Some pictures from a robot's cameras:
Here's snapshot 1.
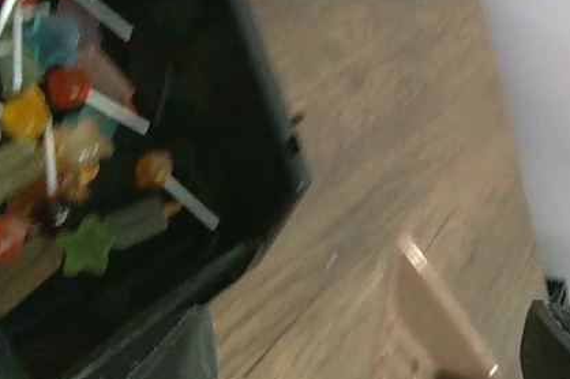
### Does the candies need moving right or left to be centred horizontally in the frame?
right

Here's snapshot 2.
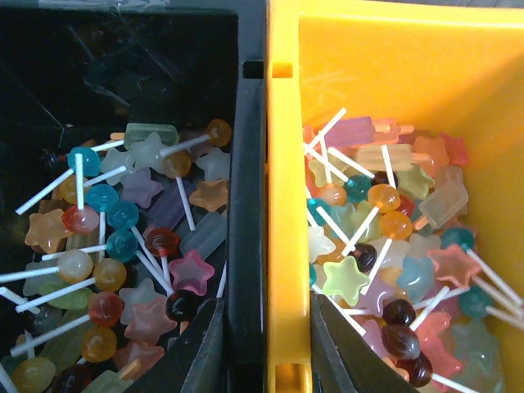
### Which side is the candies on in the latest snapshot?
right

